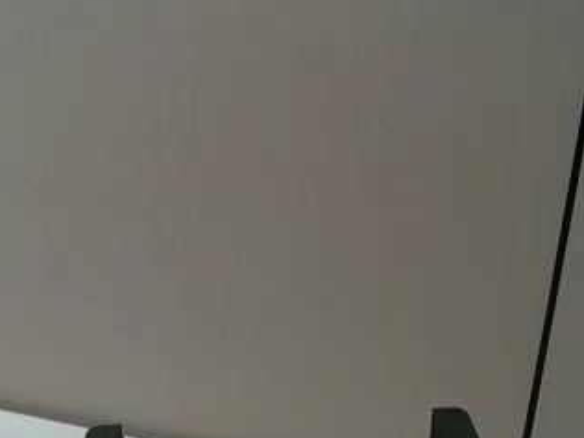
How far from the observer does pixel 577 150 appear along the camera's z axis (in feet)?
1.17

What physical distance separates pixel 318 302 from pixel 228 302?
5.8 cm

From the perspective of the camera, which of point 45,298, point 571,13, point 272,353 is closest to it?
point 571,13

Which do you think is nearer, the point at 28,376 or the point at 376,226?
the point at 376,226

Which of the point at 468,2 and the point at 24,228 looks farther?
the point at 24,228

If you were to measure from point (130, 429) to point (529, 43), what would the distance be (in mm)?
361

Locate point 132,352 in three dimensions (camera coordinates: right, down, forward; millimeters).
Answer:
(-108, 90, 483)

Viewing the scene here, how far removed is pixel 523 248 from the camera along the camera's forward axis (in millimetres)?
383

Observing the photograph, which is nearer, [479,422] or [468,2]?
[468,2]

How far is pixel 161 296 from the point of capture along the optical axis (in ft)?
1.51

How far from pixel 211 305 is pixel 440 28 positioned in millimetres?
214

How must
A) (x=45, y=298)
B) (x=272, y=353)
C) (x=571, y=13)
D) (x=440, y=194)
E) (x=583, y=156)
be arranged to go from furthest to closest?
(x=45, y=298) → (x=272, y=353) → (x=440, y=194) → (x=583, y=156) → (x=571, y=13)

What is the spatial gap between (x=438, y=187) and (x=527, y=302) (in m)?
0.08

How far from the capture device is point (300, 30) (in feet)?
1.22

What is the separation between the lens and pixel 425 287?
0.41 m

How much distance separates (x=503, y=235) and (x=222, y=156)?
0.517 feet

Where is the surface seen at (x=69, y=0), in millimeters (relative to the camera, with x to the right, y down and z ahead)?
(-122, -119, 398)

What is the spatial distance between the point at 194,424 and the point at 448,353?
0.600ft

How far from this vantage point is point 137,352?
1.581 ft

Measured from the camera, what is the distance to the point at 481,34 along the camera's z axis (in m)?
0.35

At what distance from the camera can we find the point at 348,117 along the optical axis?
1.252 ft

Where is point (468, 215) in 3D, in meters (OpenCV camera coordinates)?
(0.091, -0.002, 0.384)

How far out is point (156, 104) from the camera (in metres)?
0.41
